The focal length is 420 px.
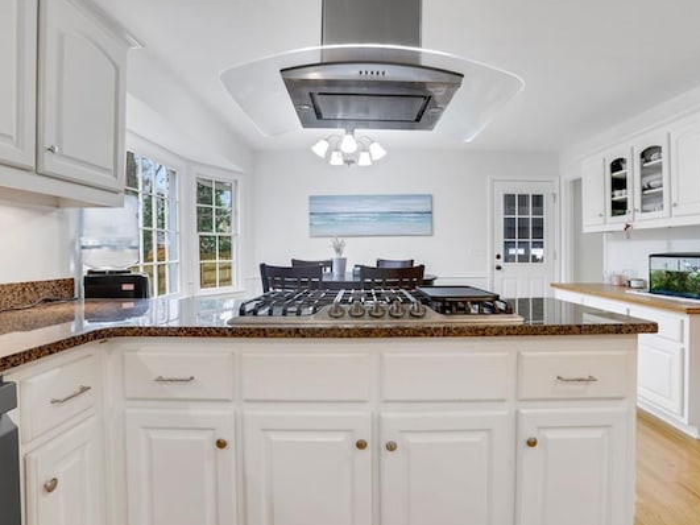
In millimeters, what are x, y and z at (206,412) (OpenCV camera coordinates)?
(-453, 473, 1352)

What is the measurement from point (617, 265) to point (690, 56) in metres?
2.07

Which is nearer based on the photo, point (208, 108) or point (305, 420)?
point (305, 420)

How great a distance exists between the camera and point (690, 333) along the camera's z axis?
8.01ft

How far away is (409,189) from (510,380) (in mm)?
4018

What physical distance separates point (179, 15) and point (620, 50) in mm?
2546

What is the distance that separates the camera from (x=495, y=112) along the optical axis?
1.62 meters

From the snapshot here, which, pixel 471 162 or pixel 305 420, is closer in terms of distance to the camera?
pixel 305 420

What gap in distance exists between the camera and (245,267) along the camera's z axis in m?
5.01

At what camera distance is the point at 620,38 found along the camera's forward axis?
231 cm

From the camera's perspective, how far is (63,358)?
4.04 ft

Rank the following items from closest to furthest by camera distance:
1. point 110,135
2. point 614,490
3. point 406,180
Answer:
1. point 614,490
2. point 110,135
3. point 406,180

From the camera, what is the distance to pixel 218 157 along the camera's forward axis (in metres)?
4.09

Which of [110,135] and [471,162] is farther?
[471,162]

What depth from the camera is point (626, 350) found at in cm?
131

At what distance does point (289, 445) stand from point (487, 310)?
0.80 m

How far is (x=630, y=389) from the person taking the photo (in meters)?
1.31

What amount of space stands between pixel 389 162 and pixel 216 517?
4345 mm

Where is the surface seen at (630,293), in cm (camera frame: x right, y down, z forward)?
(217, 24, 313)

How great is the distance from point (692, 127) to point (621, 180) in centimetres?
93

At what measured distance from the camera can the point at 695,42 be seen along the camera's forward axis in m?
2.35

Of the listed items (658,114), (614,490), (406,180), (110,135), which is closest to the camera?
(614,490)

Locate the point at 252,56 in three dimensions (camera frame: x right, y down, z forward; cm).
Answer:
(-61, -129, 261)
